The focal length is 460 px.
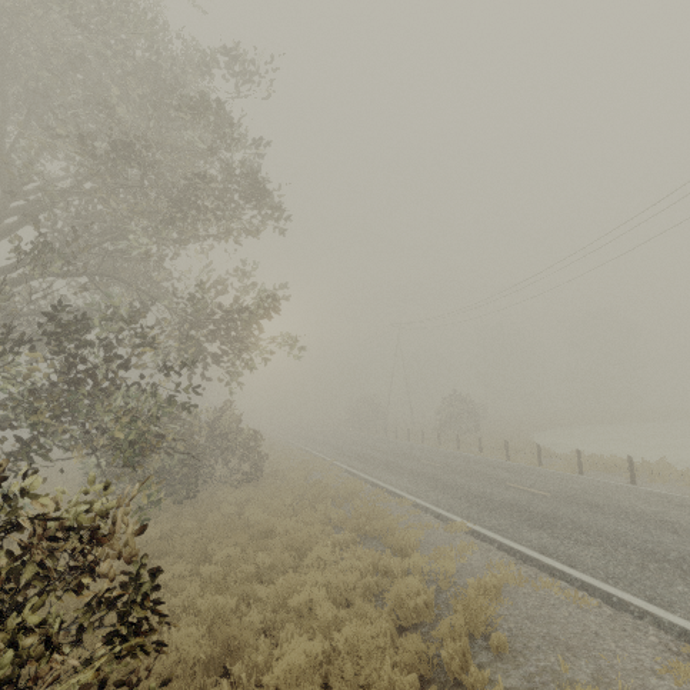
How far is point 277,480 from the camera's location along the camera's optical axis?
65.2 ft

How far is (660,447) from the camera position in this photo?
1100 inches

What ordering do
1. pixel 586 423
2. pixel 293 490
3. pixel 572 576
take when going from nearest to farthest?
1. pixel 572 576
2. pixel 293 490
3. pixel 586 423

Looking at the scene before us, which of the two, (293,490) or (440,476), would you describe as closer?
(293,490)

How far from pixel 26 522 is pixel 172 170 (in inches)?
497

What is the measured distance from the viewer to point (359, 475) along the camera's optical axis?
837 inches

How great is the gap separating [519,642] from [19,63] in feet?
58.8

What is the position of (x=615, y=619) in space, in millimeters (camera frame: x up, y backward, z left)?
(-4274, -7143, -4258)

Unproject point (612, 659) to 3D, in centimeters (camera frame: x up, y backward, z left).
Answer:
(-421, -618, -362)

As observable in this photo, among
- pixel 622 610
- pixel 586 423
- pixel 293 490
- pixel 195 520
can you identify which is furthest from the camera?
pixel 586 423

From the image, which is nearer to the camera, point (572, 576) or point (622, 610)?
point (622, 610)

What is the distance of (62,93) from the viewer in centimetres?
1232

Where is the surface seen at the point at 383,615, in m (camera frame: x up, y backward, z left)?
(-4.25, -7.55, -0.66)

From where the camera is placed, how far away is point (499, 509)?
13286 millimetres

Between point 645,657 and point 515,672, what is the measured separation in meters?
1.81

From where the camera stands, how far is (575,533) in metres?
10.6

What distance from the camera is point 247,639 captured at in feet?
22.7

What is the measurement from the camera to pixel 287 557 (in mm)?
10342

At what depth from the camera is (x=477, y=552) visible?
10627mm

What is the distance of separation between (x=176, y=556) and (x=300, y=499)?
6.03 metres

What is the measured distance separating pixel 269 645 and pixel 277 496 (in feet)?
33.0

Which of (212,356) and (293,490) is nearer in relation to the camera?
(212,356)
